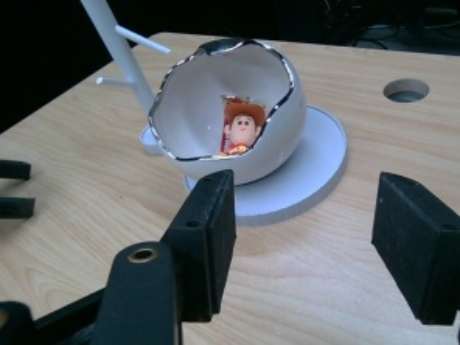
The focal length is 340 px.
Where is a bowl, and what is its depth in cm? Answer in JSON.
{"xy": [235, 73], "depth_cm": 33.9}
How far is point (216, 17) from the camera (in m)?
1.52
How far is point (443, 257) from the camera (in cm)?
7.3
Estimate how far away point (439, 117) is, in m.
0.34
